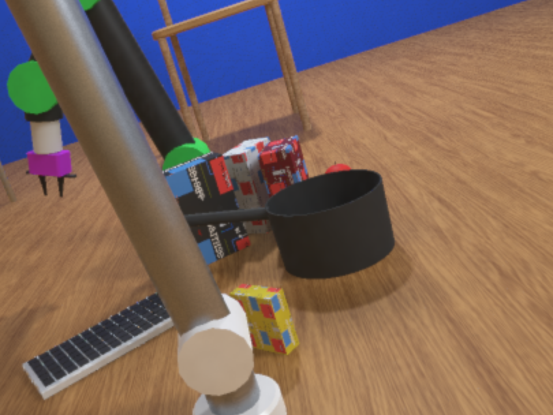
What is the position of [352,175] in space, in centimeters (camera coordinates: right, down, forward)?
(13.5, -5.7, 109.9)

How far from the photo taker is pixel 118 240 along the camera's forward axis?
1.486m

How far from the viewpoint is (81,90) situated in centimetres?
53.1

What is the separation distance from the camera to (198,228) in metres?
1.151

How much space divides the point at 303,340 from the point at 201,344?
0.818 ft

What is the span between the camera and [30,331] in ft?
3.611

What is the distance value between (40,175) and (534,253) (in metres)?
0.976

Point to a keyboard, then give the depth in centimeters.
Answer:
(97, 346), 93.0 centimeters

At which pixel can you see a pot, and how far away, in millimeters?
(325,232), 948 millimeters

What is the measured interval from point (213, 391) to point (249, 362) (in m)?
0.049

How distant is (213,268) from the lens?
1148 millimetres

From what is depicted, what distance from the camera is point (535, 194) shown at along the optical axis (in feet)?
3.511

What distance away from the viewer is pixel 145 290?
1.138m

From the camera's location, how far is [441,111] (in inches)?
70.49

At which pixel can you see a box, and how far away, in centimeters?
(266,318), 79.1 centimeters

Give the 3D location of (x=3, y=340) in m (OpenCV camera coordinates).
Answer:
(-0.517, 0.252, 1.093)
